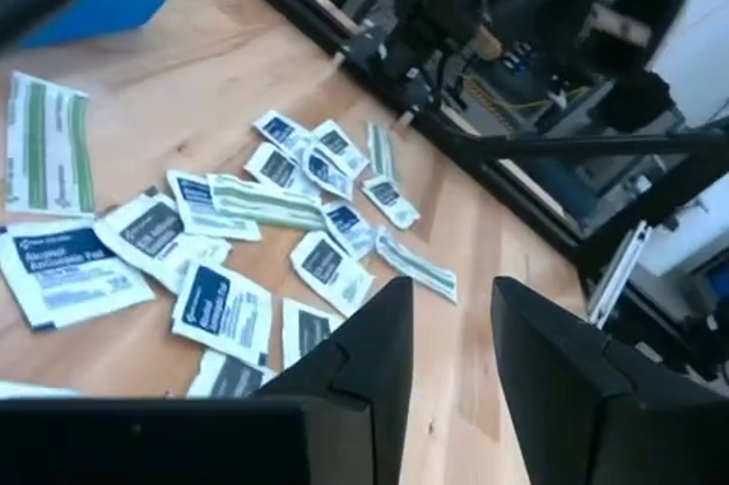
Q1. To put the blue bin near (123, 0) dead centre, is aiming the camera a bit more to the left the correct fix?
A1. yes

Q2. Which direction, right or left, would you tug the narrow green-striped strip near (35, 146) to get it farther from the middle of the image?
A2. left

